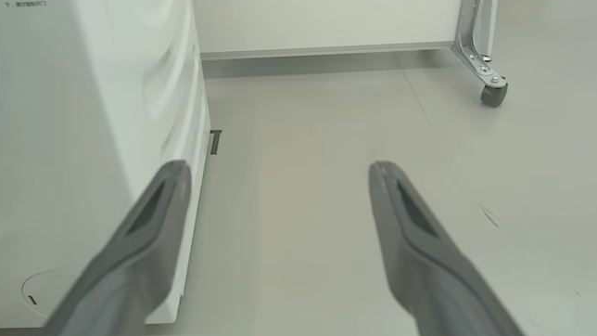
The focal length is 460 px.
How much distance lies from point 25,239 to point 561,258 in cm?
70.1

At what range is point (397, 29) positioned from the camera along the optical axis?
108.4 cm

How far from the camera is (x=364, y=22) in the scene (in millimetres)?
1067

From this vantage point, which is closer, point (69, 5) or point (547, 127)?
point (69, 5)

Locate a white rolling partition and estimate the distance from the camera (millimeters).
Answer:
[485,69], 1027 millimeters

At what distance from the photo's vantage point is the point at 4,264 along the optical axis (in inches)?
18.36

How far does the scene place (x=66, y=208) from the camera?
16.62 inches

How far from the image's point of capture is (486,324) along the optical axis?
0.073 m

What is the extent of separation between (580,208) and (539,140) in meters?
0.197

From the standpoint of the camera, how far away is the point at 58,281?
48.9 cm

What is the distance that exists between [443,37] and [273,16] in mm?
411

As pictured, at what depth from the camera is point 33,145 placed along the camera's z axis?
14.81 inches

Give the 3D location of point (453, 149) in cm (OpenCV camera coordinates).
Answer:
(29.7, -3.5, 89.6)

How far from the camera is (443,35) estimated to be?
43.62 inches

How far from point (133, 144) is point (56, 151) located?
68mm

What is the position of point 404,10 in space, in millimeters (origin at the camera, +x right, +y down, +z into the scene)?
(242, -362, 1062)

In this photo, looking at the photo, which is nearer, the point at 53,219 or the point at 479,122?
the point at 53,219

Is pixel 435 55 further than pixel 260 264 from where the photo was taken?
Yes
